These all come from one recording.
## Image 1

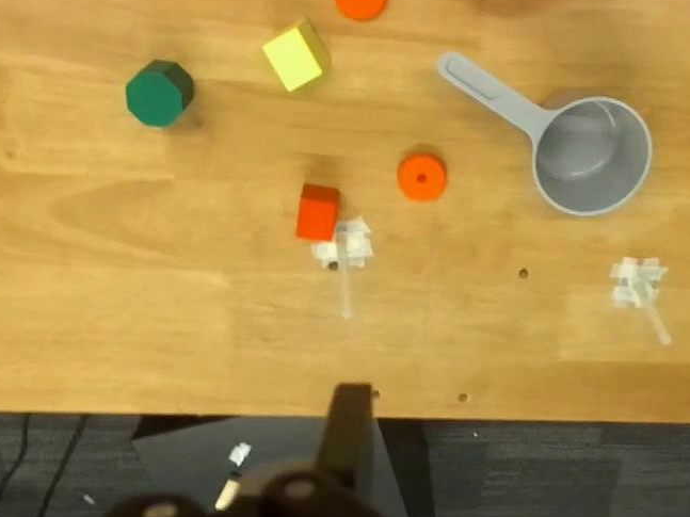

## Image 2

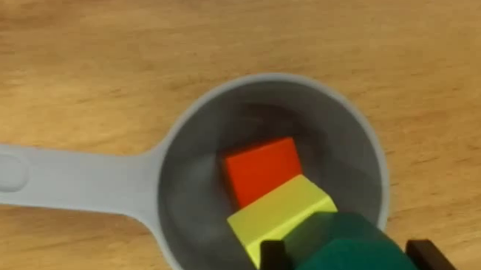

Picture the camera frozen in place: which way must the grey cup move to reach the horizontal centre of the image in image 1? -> left
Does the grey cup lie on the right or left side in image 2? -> left
